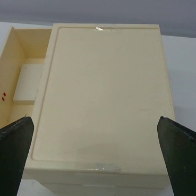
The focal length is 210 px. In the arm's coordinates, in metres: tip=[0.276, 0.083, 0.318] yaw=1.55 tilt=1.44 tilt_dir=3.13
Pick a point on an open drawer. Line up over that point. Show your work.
Open drawer: at (26, 79)
Where the gripper would land: (97, 156)
Error right in the picture ≈ -0.119 m
Error up in the picture ≈ 0.142 m
Picture right, in the arm's axes = (cos(yaw), sin(yaw)) = (cos(1.55), sin(1.55)) = (0.021, 1.000)
Picture up, in the arm's axes = (-sin(yaw), cos(yaw)) = (-1.000, 0.021)
Move = error right × picture right + error up × picture up = -0.119 × (0.021, 1.000) + 0.142 × (-1.000, 0.021) = (-0.144, -0.116) m
Target = tip + move = (0.276, 0.083) + (-0.144, -0.116) = (0.132, -0.033) m
Length of the move = √((-0.144)² + (-0.116)²) = 0.185 m
Lined up to begin with (within 0.02 m)? 0.185 ≥ 0.02, so no
